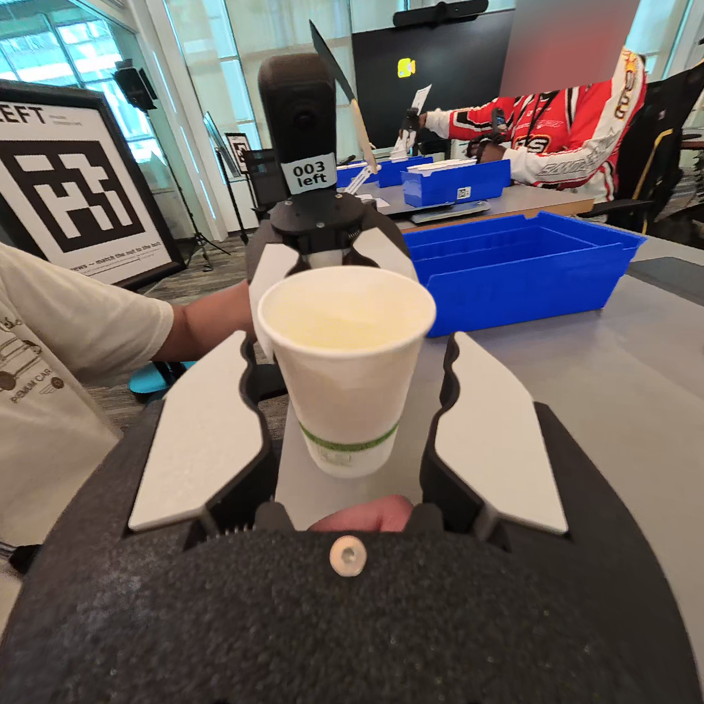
Question: Tell me the distance from the viewpoint to the surface at (480,0).
Answer: 275.8 cm

Question: From where the camera stands, is the surface at (472,530) or the surface at (80,57) closer?
Answer: the surface at (472,530)

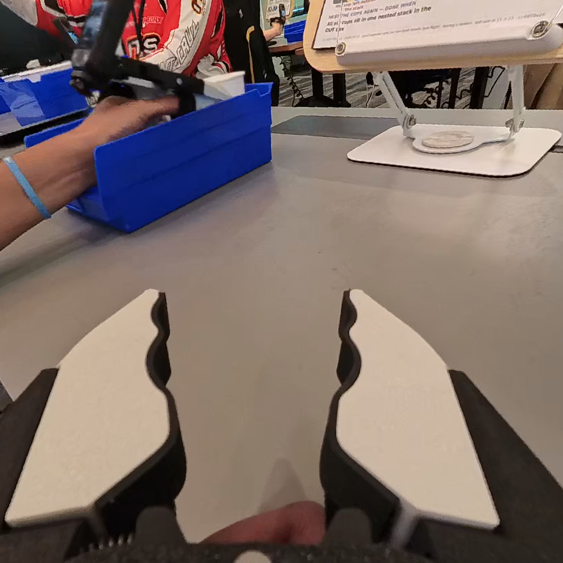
Question: Tell me the distance from the viewpoint to the surface at (102,303).
Answer: 32.7 cm

Question: From where the camera stands, is the surface at (389,331) or the surface at (60,143) closer?
Answer: the surface at (389,331)

